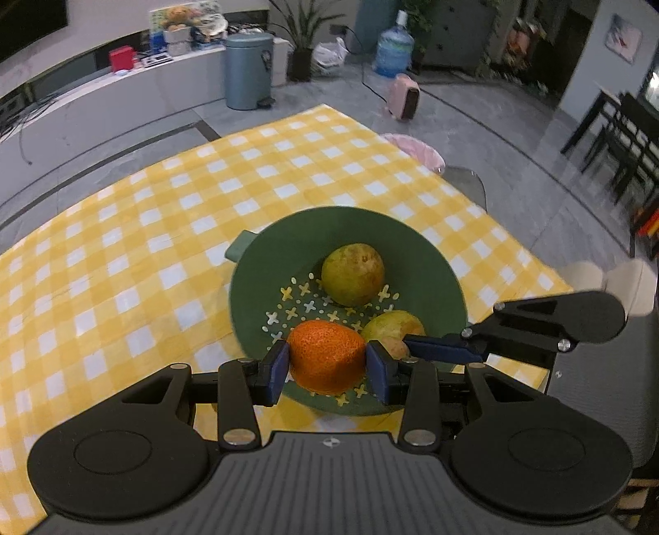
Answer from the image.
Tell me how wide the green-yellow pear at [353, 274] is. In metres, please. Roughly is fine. 0.06 metres
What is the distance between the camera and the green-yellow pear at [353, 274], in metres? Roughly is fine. 0.28 metres
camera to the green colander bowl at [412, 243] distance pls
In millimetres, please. 294 millimetres
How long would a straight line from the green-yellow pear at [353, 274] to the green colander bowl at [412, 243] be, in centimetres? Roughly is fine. 7 centimetres
